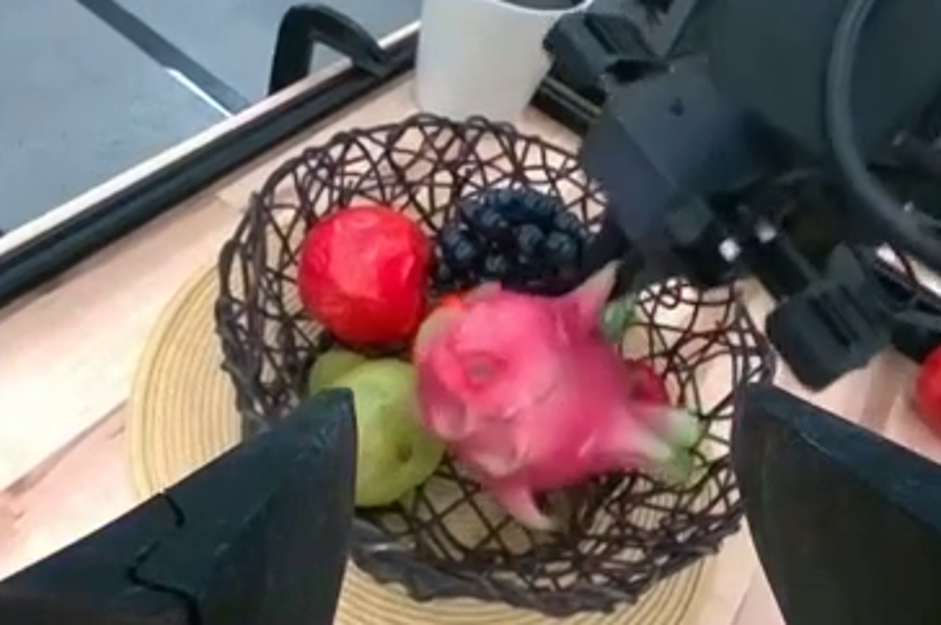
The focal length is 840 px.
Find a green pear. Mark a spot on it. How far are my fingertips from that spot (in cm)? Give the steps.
Where the fingertips would meet: at (546, 426), depth ≈ 11.0 cm
Green pear: at (378, 435), depth ≈ 41.9 cm
Ahead = object depth - fingertip depth = 41.9 - 11.0 = 30.9 cm
Right of the fingertips ≈ -5.5 cm
Down from the fingertips ≈ 5.9 cm
Distance = sqrt(ahead^2 + right^2 + down^2) = sqrt(30.9^2 + (-5.5)^2 + 5.9^2) = 31.9 cm
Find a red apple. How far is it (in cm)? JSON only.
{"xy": [363, 272], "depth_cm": 46.2}
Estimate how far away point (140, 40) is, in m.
2.064
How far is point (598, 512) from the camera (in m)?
0.504
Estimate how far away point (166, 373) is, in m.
0.493
